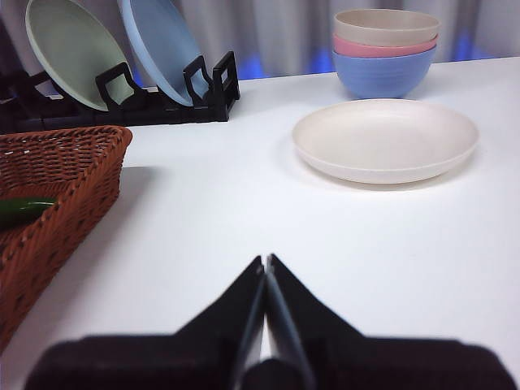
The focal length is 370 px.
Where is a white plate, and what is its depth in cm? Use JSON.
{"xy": [378, 141], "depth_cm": 44.5}
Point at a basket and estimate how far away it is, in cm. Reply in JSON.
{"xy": [71, 166], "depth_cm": 41.2}
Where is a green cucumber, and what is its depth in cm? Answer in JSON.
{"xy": [19, 210], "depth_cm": 33.8}
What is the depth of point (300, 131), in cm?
45.6
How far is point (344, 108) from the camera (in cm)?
49.9
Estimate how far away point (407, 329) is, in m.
0.230
